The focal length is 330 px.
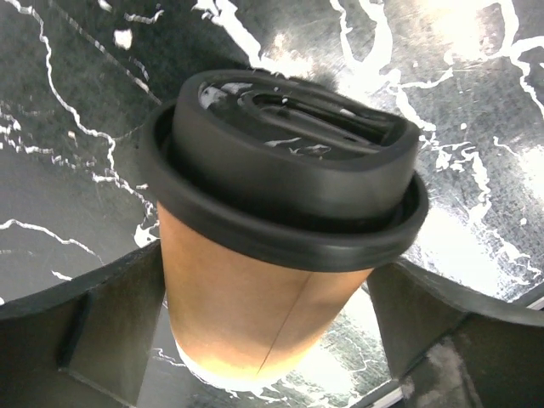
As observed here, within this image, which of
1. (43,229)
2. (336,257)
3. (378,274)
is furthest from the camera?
(43,229)

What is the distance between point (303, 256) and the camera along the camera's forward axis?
0.240ft

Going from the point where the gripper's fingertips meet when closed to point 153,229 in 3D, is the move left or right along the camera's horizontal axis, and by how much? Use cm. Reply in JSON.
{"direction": "left", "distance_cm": 5.7}

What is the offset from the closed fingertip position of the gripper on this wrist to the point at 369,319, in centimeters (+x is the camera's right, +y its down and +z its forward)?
(6.2, 5.1, 5.8)

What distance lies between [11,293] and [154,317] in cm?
10.4

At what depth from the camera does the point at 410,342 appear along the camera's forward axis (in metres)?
0.102

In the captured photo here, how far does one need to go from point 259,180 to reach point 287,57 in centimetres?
8.2

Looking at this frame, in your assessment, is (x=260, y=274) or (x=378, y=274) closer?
(x=260, y=274)

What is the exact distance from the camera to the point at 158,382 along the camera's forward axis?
214 millimetres

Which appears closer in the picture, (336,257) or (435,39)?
(336,257)

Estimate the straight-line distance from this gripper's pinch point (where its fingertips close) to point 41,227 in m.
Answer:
0.110

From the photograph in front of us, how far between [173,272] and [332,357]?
0.526 ft

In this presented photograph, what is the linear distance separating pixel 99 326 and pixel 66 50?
0.347 ft

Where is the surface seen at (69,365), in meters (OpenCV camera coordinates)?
(-0.045, 0.035, 0.073)

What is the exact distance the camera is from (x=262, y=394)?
0.753 ft

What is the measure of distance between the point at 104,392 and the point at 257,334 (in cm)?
4.5

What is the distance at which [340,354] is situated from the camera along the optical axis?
0.717ft

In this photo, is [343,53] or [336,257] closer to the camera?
[336,257]

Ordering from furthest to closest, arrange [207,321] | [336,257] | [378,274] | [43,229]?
[43,229] → [378,274] → [207,321] → [336,257]

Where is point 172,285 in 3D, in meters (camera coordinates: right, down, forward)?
(-0.032, 0.025, 0.106)

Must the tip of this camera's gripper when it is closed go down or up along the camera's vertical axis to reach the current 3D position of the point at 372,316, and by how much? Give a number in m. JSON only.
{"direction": "down", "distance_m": 0.049}

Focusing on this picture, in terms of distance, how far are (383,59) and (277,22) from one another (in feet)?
0.155

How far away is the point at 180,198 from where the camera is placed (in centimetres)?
7.6

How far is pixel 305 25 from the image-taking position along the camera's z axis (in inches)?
5.13

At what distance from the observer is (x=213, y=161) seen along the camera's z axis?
0.259 feet

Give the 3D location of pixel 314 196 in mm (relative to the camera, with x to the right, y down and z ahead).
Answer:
(9, -2, 76)

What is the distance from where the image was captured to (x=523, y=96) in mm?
152
